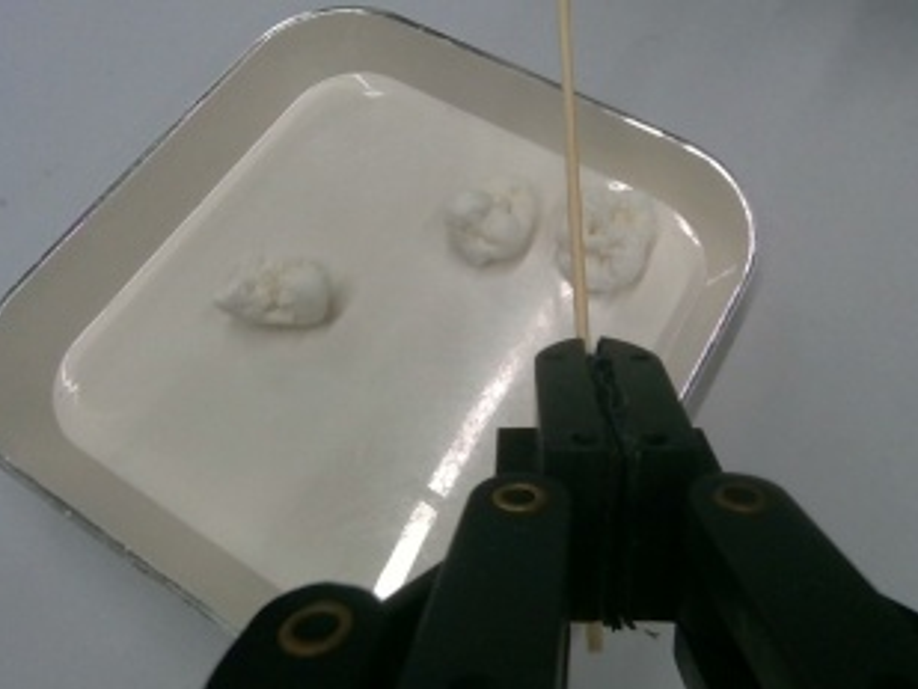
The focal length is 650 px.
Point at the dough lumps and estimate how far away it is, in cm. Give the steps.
Location: (491, 224)
Opposite edges: (450, 232), (536, 221)
Size in pixels = √((536 − 450)² + (232 − 221)²) = 87 px
True size ≈ 2.3 cm
Distance from the camera = focal length × true size / size in pixels = 650 × 2.3 / 87 = 17.2 cm
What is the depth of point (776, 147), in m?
0.19
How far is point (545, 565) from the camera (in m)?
0.06
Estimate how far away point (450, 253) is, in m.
0.17
